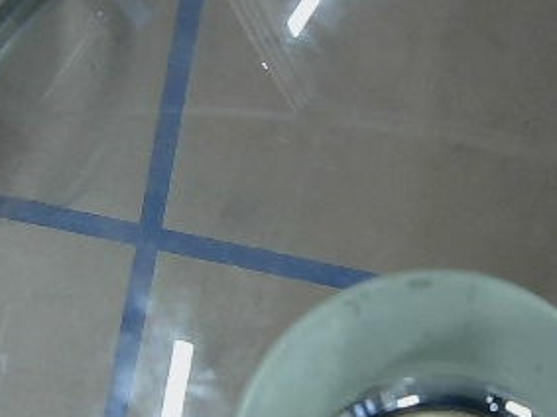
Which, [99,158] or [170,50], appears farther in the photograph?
[99,158]

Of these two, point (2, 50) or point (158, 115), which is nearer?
point (2, 50)

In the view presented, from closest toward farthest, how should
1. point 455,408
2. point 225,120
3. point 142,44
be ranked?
point 455,408, point 142,44, point 225,120

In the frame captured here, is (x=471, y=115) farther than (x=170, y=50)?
Yes

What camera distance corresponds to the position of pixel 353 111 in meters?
0.372

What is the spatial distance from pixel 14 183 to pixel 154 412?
10.8 cm

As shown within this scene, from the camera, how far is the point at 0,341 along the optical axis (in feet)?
1.243

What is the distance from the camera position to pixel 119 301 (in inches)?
15.29

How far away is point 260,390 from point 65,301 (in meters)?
0.225

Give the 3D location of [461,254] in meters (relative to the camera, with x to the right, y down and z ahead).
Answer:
(0.080, 0.020, 0.395)

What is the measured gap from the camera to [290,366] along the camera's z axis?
0.170 meters

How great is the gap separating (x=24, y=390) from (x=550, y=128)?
241 mm

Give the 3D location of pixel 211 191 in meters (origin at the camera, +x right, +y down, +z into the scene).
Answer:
(-0.028, -0.007, 0.389)

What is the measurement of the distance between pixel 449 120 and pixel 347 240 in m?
0.069

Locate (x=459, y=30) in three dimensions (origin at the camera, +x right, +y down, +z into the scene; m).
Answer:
(0.071, -0.070, 0.351)

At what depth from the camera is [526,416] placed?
139 mm

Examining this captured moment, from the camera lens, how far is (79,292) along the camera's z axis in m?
0.383

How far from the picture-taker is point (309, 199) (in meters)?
0.393

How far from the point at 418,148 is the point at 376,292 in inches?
8.89

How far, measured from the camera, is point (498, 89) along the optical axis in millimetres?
367

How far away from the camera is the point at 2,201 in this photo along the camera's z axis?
14.81 inches

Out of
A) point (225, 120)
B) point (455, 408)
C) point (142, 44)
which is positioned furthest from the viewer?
point (225, 120)

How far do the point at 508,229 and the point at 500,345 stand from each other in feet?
0.779
